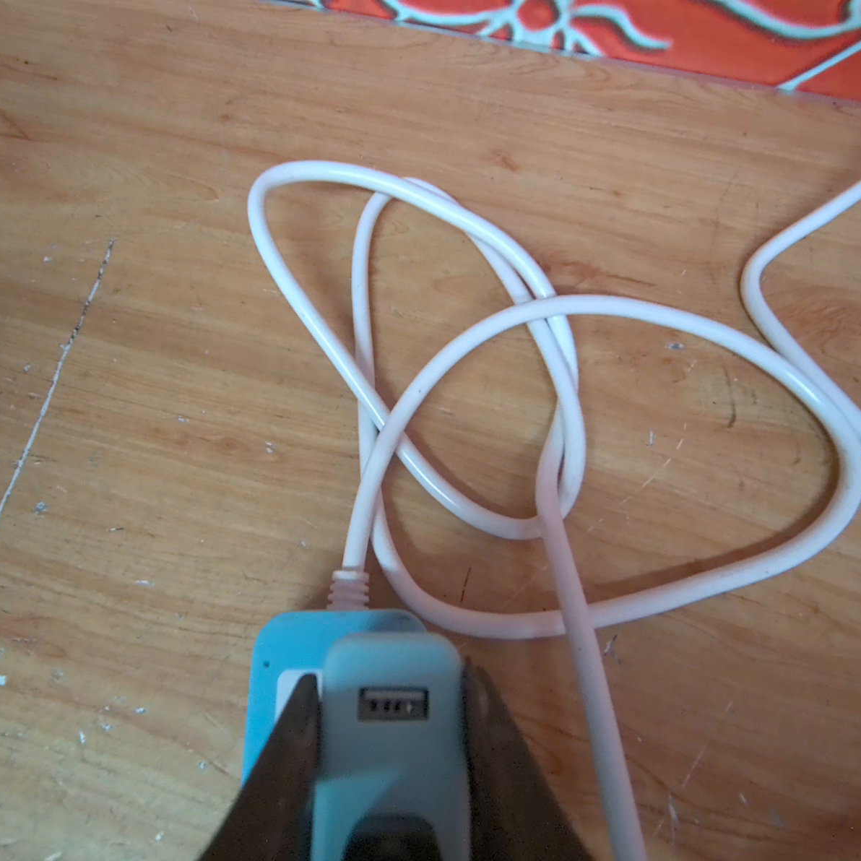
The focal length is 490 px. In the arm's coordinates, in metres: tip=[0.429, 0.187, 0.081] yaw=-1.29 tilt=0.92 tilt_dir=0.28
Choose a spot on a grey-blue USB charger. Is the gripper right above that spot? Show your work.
Grey-blue USB charger: pixel (391, 750)
Going straight down, the gripper lands at: (397, 699)
Offset right in the image ~ -0.001 m
Offset up in the image ~ -0.007 m
Image right, in the arm's axes = (cos(yaw), sin(yaw)) = (cos(-1.29), sin(-1.29)) = (0.277, -0.961)
Image up, in the arm's axes = (-sin(yaw), cos(yaw)) = (0.961, 0.277)
Move = offset right * image right + offset up * image up = -0.001 * (0.277, -0.961) + (-0.007) * (0.961, 0.277) = (-0.007, -0.001) m
New position = tip + move = (0.429, 0.187) + (-0.007, -0.001) = (0.422, 0.186) m
Distance to move = sqrt((-0.007)**2 + (-0.001)**2) = 0.007 m
Lined up (within 0.02 m)? 0.007 < 0.02, so yes
